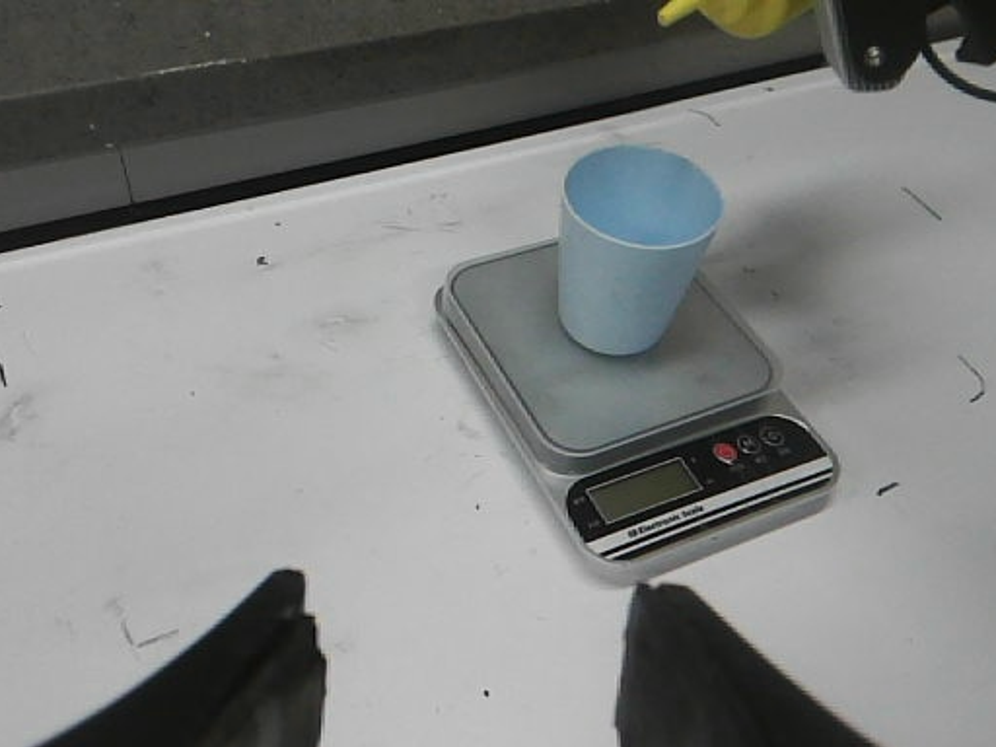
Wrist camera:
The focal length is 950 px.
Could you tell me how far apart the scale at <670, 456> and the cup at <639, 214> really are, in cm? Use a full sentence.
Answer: From the scale at <670, 456> to the cup at <639, 214> it is 12.1 cm.
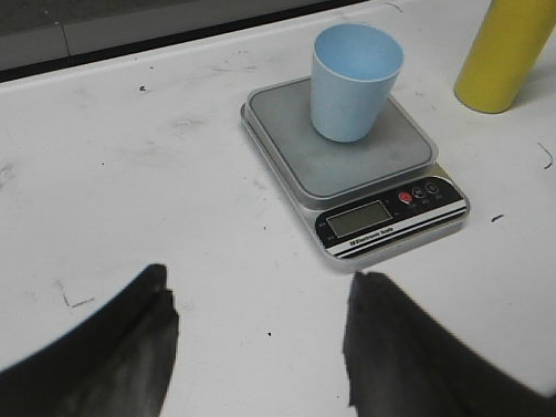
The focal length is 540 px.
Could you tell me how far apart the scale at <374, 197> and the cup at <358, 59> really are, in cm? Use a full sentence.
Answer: From the scale at <374, 197> to the cup at <358, 59> it is 12.1 cm.
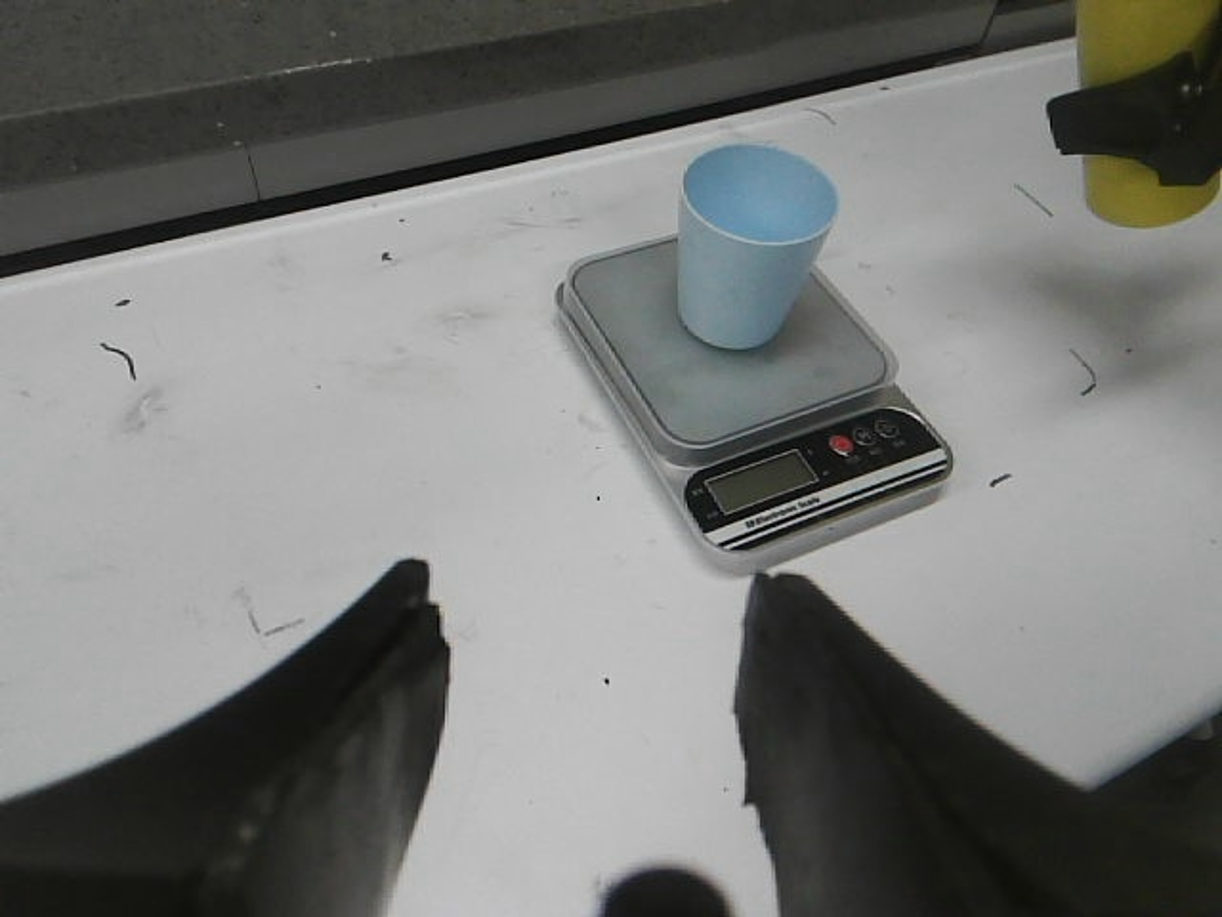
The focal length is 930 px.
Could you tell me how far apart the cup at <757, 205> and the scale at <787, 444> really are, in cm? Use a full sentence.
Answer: From the cup at <757, 205> to the scale at <787, 444> it is 12.2 cm.
